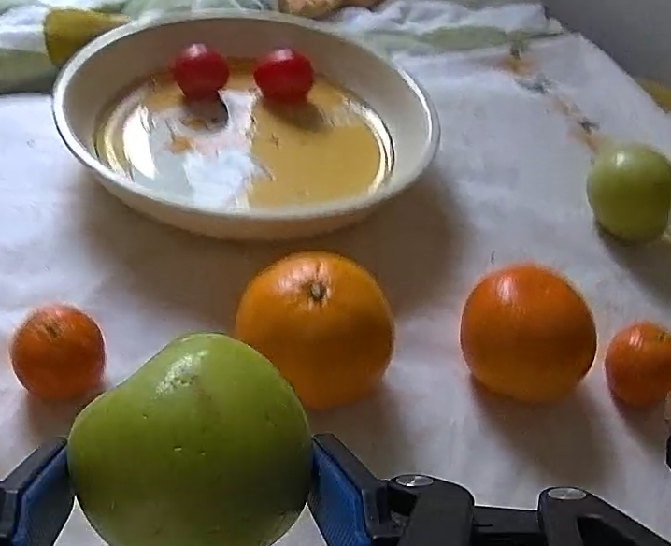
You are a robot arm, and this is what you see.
The estimated depth of point (249, 423) from the camera is 5 inches.
The depth at point (527, 398) is 11 inches.
The camera is separated from point (137, 313) by 11 inches.
The image puts point (500, 109) at a depth of 18 inches.
Point (374, 15) has a depth from the camera of 37 inches.
From the lens, point (227, 250) is about 12 inches away.
